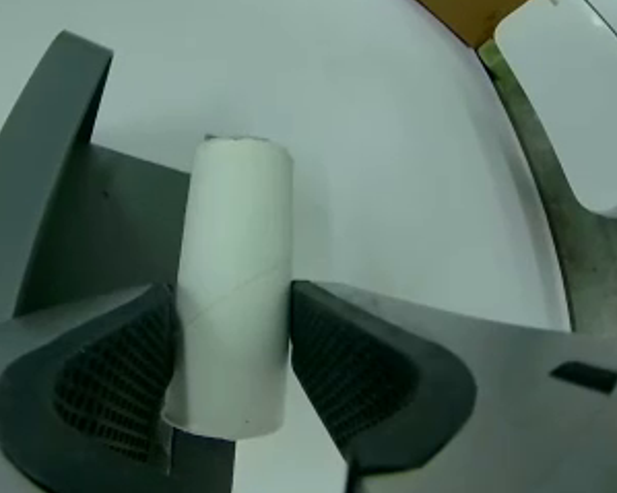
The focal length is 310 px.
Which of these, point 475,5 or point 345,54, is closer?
point 345,54

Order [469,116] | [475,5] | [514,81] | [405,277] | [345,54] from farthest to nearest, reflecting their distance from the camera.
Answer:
[514,81] → [475,5] → [469,116] → [345,54] → [405,277]

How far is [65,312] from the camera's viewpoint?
2.44 inches

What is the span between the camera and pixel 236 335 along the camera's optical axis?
101 mm

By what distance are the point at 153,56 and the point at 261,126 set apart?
10.5 cm

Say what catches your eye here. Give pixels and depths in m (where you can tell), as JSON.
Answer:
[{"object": "core", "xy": [234, 273], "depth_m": 0.102}, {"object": "holder", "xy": [13, 211]}]

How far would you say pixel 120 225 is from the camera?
15.3 centimetres

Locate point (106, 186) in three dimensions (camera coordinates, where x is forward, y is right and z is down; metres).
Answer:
(0.148, -0.112, -0.027)

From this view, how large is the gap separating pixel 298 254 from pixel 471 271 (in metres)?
0.29

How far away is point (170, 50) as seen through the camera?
191 mm

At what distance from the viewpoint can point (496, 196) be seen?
583 mm

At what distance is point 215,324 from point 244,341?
1.0cm

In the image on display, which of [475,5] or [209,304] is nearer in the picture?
[209,304]

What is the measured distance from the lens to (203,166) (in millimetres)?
102

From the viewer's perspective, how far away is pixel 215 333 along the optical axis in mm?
100

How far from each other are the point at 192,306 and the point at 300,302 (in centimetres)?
3.5

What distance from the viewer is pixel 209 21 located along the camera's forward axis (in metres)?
0.22

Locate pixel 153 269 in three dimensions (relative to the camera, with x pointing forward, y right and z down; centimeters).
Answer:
(16.3, -8.3, 1.6)
